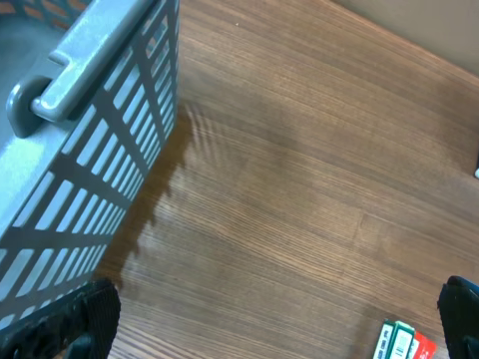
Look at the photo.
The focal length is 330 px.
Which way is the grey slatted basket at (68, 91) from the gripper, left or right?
Left
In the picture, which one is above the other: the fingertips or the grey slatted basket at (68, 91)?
The grey slatted basket at (68, 91)
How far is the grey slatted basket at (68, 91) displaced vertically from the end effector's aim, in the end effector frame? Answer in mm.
Up by 52 mm
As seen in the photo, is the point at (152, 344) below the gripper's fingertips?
Yes
